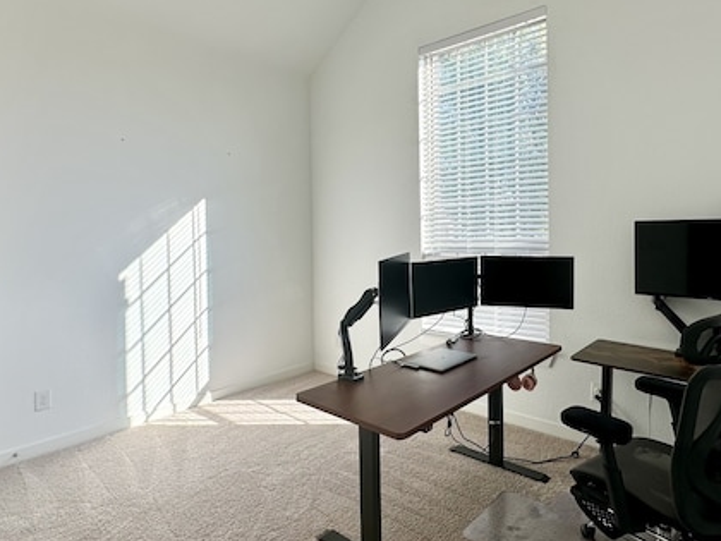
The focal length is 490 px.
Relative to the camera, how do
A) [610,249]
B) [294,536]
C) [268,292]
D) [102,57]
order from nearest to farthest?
[294,536] → [610,249] → [102,57] → [268,292]

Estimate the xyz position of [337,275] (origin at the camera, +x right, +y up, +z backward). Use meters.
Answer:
(-0.20, -0.03, -4.63)

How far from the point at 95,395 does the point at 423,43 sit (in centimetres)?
355

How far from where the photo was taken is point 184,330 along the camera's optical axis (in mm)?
4041

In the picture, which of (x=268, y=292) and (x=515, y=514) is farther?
(x=268, y=292)

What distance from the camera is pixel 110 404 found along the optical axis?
12.1 ft

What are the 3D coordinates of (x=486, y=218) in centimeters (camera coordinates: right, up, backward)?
(95, 39, -355)

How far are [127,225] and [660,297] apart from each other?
11.7 ft

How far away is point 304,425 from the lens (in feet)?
12.1

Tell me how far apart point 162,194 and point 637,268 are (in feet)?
11.0

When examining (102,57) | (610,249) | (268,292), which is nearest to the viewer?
(610,249)

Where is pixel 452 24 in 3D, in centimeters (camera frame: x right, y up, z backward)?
(71, 187, -354)

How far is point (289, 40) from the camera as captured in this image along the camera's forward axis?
4.21 metres

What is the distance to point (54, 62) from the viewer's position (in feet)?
10.7

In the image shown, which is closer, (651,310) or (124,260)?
(651,310)

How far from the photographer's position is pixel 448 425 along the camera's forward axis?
11.5 feet

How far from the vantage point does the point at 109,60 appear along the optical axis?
348 centimetres

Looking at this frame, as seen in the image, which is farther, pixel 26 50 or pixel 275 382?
pixel 275 382

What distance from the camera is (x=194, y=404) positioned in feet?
13.6

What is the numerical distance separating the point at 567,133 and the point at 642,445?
6.26 feet

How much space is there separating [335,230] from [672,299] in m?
2.81

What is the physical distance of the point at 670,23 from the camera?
2.57 metres

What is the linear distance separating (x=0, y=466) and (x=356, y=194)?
307 cm
